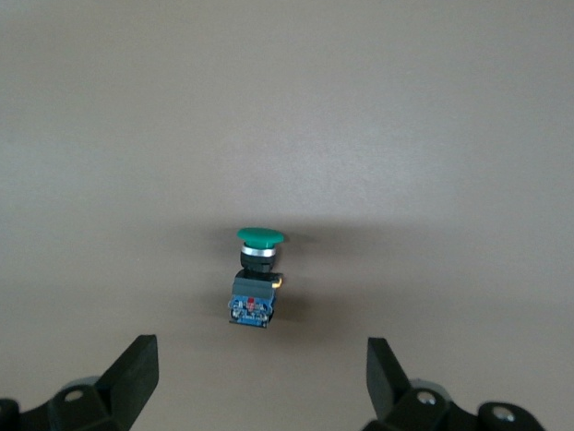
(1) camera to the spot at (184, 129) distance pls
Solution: around 0.321m
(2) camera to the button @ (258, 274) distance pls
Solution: around 0.302m
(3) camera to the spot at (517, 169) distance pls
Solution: around 0.294m
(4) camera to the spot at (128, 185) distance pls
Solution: around 0.329m
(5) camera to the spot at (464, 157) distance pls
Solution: around 0.298m
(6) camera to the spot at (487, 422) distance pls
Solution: around 0.093m
